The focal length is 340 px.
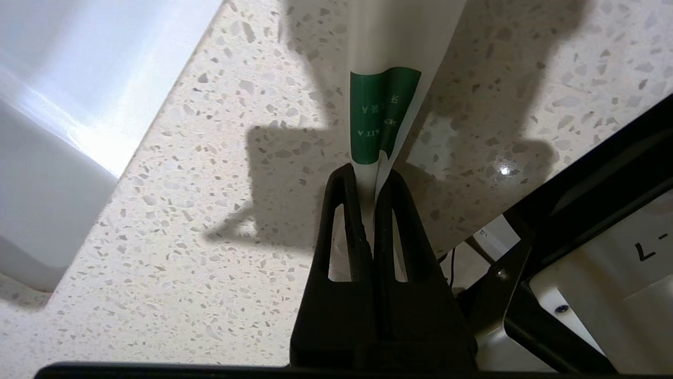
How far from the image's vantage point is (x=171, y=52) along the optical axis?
25.6 cm

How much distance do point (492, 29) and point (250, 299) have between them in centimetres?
15.8

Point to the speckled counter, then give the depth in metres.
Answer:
(183, 237), 0.161 metres

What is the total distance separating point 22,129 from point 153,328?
193 millimetres

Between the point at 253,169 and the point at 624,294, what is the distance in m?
0.228

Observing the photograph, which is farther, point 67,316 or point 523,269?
point 523,269

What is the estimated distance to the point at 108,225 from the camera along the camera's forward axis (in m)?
0.160

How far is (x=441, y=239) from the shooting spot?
14.5 cm

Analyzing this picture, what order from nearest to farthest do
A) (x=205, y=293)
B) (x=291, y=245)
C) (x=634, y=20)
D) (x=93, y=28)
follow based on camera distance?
1. (x=634, y=20)
2. (x=291, y=245)
3. (x=205, y=293)
4. (x=93, y=28)

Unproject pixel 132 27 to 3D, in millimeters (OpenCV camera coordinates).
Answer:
(-149, -121, 250)

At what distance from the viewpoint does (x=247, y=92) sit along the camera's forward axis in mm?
122

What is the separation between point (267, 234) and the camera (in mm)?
154

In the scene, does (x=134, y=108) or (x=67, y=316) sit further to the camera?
(x=134, y=108)

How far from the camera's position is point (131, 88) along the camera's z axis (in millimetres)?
269

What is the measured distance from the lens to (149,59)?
0.851 ft

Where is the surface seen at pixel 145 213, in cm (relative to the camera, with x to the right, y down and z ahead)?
(-8.6, 0.9, 15.5)

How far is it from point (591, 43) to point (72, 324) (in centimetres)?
28.3

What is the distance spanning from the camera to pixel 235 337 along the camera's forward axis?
0.194 m
